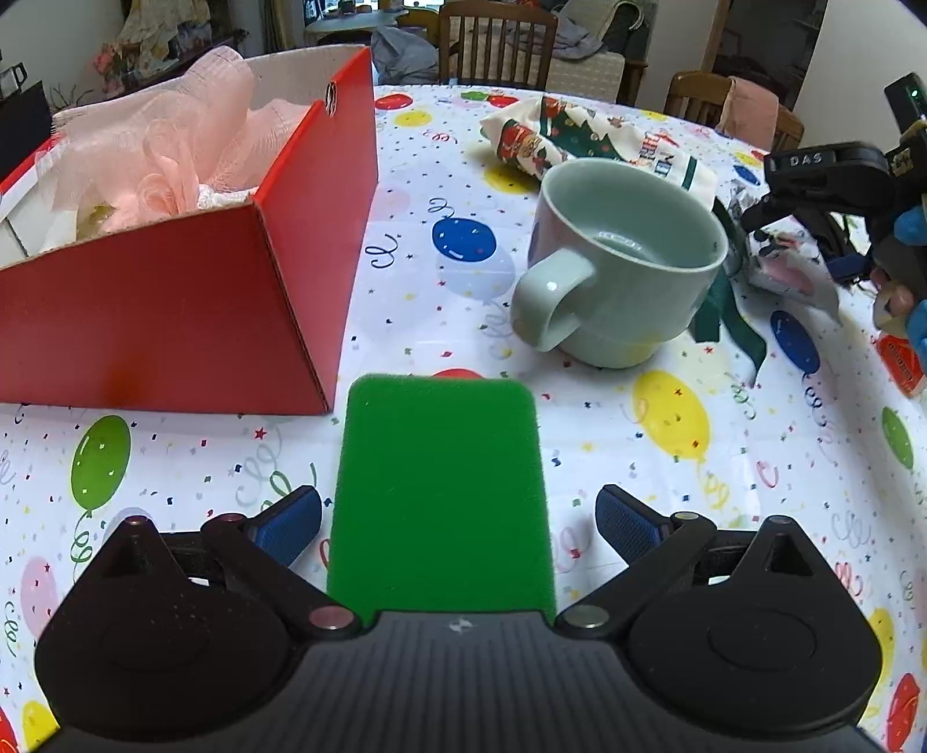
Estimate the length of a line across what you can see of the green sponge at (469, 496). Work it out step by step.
Actual size ≈ 6.7 cm
Edge pixels: (334, 500), (545, 495)
Size in pixels = √((545 - 334)² + (500 - 495)²) = 211 px
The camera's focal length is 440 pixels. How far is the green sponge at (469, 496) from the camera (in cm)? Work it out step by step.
Depth = focal length × actual size / size in pixels = 440 × 6.7 / 211 = 14.0 cm
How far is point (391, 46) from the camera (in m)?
1.784
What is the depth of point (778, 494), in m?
0.169
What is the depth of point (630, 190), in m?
0.195
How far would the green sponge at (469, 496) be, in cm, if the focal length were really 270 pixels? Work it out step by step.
Depth = focal length × actual size / size in pixels = 270 × 6.7 / 211 = 8.6 cm
